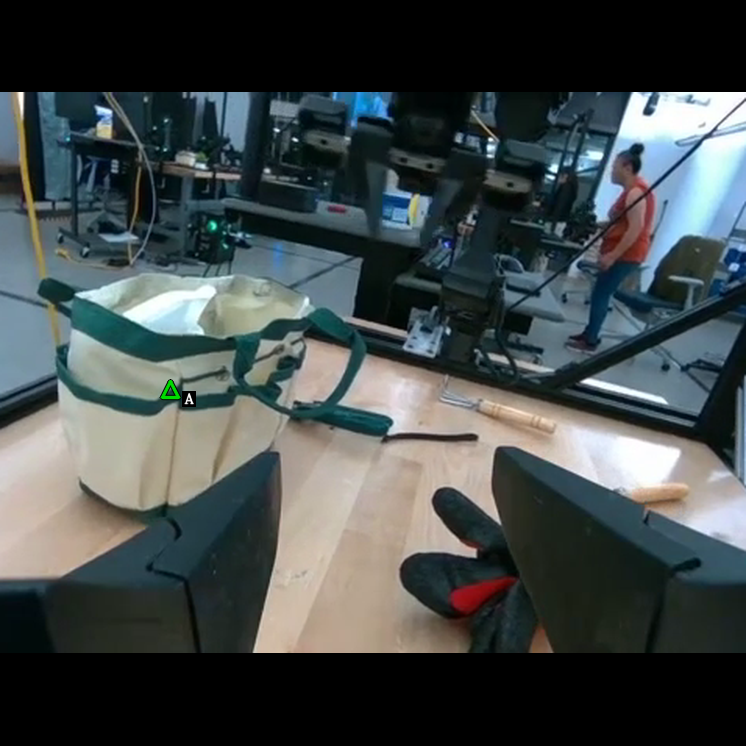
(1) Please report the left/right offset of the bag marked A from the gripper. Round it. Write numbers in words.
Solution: left by eleven centimetres
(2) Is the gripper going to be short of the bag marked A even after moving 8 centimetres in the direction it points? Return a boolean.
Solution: true
